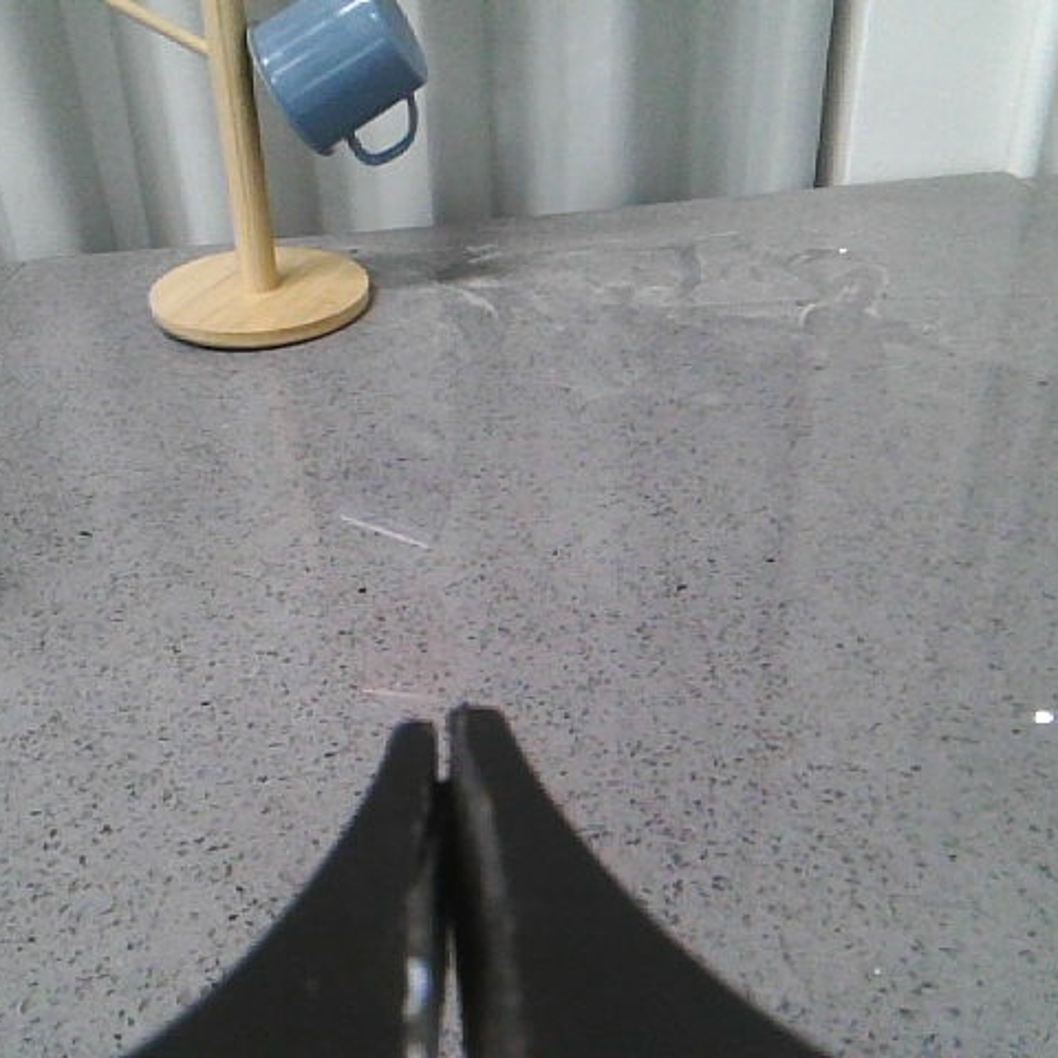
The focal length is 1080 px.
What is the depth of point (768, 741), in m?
0.317
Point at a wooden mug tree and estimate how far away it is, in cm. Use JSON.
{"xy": [261, 296], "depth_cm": 61.4}
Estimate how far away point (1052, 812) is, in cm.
29.0
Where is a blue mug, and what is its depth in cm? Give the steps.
Pixel: (340, 60)
Edges: (288, 113), (415, 38)
Apparent size = √((415 − 288)² + (113 − 38)²) = 147 px
True size ≈ 7.6 cm
Depth = focal length × true size / apparent size = 1080 × 7.6 / 147 = 55.8 cm
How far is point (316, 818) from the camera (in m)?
0.304
